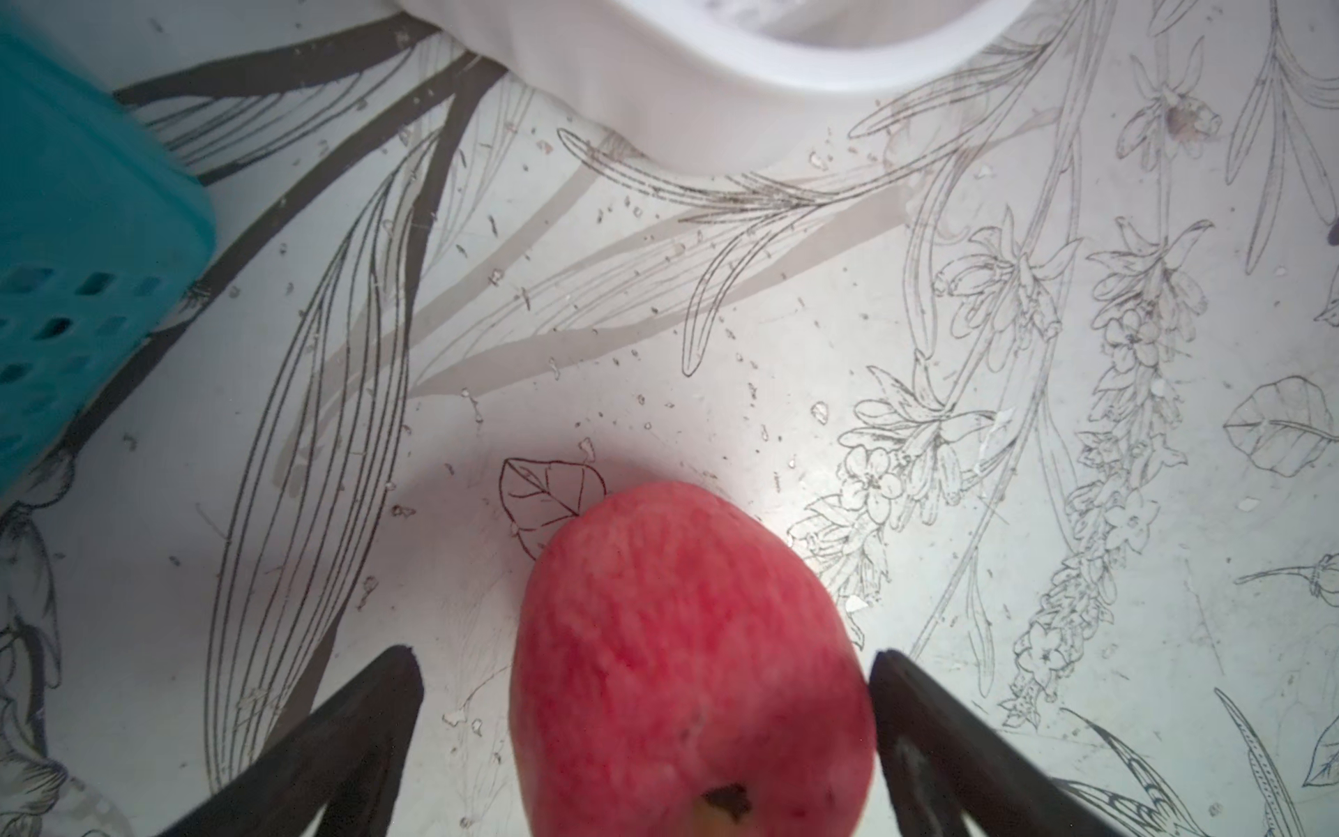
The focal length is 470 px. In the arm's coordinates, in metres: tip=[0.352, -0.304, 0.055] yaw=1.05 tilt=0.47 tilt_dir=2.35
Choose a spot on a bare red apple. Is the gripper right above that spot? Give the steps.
Bare red apple: at (689, 652)
Spot straight below the gripper: (647, 675)
Gap right in the image: about 0.004 m
Gap up in the image: about 0.016 m
Image right, in the arm's axes = (cos(yaw), sin(yaw)) = (cos(1.05), sin(1.05)) = (0.498, 0.867)
Image up, in the arm's axes = (-sin(yaw), cos(yaw)) = (-0.867, 0.498)
Move = gap right * image right + gap up * image up = 0.004 * (0.498, 0.867) + 0.016 * (-0.867, 0.498) = (-0.012, 0.011) m
New position = tip + move = (0.352, -0.304) + (-0.012, 0.011) = (0.340, -0.293) m
Distance to move = sqrt((-0.012)^2 + 0.011^2) = 0.016 m
Lined up (within 0.02 m)? 0.016 < 0.02, so yes
